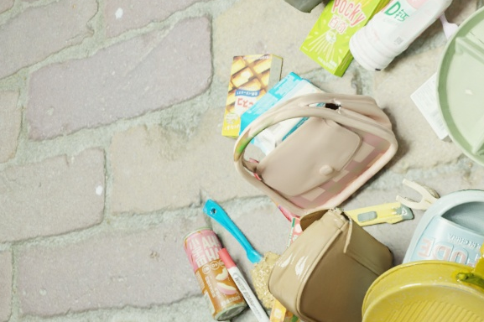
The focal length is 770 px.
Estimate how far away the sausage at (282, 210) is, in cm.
122.3
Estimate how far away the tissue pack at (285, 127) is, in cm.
117.9
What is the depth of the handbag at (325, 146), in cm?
106.4
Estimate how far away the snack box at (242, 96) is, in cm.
127.5
